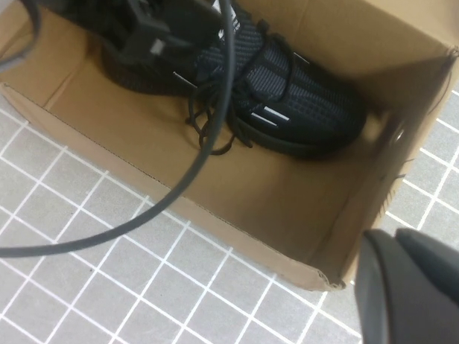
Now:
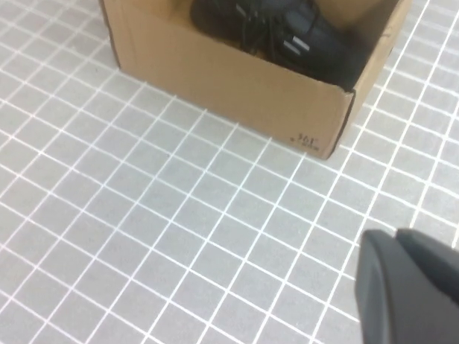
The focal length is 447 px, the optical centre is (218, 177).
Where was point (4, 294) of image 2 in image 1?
out of view
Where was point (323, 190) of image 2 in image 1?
[293, 334]
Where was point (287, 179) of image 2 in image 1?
[248, 315]
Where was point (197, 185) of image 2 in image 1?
[127, 321]
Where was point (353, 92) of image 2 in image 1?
[342, 286]
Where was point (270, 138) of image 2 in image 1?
[231, 249]
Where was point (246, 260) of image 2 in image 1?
out of view
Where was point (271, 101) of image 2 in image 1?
[229, 237]
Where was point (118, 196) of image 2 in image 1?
[22, 336]
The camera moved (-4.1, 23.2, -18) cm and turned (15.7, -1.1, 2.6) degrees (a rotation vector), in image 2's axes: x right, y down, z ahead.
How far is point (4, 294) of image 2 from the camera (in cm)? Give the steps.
Same point in image 1: out of view, so can't triangulate
Depth by eye ≈ 47.2 cm
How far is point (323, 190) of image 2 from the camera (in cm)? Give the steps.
Same point in image 1: (293, 334)
Lens distortion: small
Without the rotation = (293, 334) rotated by (-15.7, 1.1, -2.6) degrees = (325, 487)
Parallax in y = 487 − 190 = 297 px
Pixels from centre = 487 − 177 = 310 px
Depth = (focal length × move down − pixels from centre × move ahead) ÷ parallax = (447 × 23.2 − 310 × (-18)) ÷ 297 = (10370.4 − (-5580)) ÷ 297 = 15950.4 ÷ 297 = 53.7 cm
